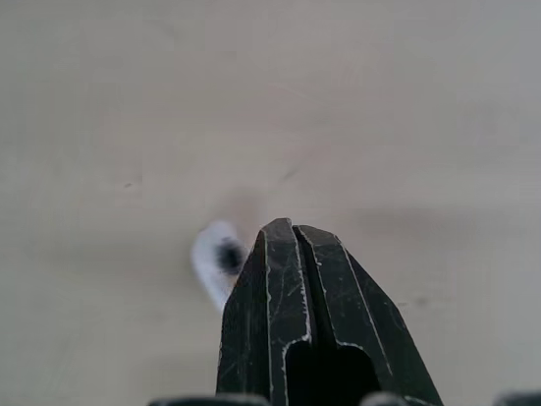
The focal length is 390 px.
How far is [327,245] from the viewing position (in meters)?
0.078

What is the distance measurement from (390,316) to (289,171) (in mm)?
63

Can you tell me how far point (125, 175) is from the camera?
112mm

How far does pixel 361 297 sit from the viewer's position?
68 millimetres

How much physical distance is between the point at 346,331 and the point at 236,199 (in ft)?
0.203

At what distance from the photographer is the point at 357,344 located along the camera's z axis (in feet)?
0.196

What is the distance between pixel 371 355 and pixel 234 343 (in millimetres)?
22

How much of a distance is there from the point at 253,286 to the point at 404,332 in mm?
27

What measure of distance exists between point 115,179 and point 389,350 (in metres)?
0.087

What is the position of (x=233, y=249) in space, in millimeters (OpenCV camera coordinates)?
(-11, 13, 112)

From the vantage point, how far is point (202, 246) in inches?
4.35

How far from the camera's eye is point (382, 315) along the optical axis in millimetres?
66

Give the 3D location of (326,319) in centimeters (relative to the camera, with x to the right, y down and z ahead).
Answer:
(0.9, 1.9, 6.3)

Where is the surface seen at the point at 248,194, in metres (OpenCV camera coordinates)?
(-0.007, -0.003, 0.116)

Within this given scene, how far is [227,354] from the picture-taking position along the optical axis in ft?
0.202

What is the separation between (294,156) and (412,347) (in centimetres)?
7.2

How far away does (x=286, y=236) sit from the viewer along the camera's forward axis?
0.083 m

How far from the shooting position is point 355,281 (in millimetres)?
71
